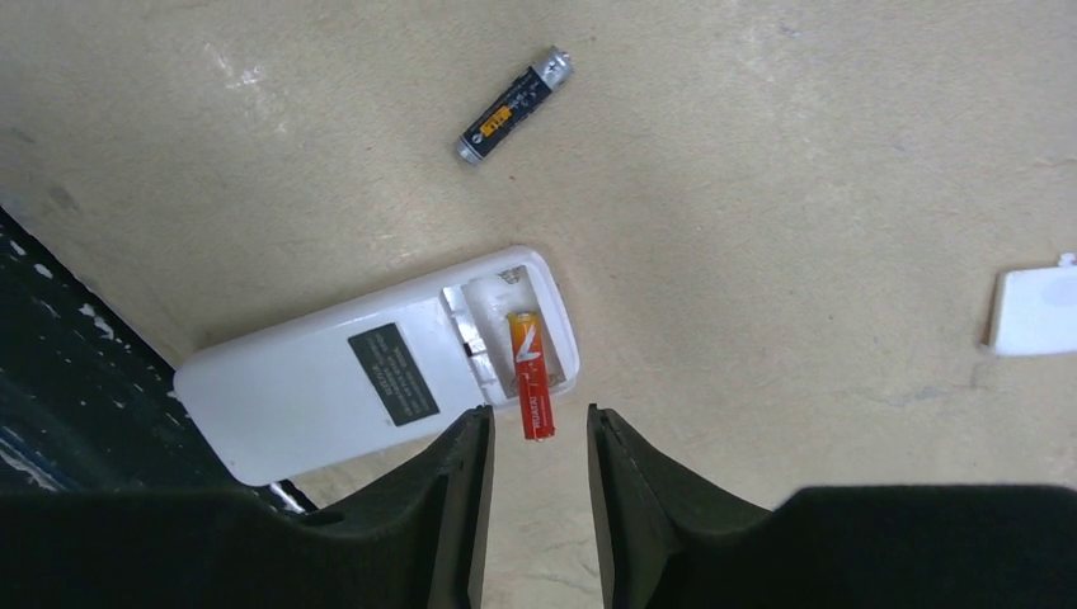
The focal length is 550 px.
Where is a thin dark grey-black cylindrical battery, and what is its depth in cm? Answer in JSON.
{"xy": [512, 107], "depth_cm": 16.2}
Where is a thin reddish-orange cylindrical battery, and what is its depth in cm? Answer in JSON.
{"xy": [531, 368], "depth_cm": 18.3}
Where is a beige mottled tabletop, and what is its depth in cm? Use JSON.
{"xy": [788, 152], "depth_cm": 18.1}
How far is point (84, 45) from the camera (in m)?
0.158
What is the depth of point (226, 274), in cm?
18.6
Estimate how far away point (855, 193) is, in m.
0.187
